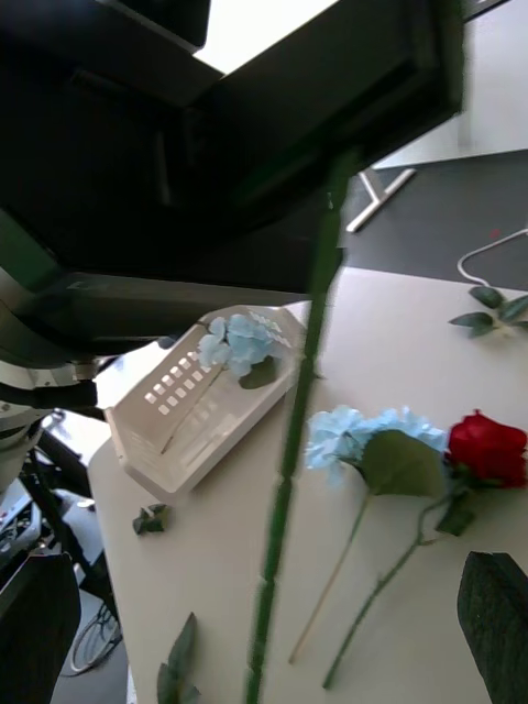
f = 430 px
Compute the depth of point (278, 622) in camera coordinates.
47.7 cm

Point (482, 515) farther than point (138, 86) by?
32.5 cm

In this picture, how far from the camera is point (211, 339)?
81.8 cm

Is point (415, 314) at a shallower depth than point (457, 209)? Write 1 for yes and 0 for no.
1

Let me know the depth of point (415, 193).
256.9 cm

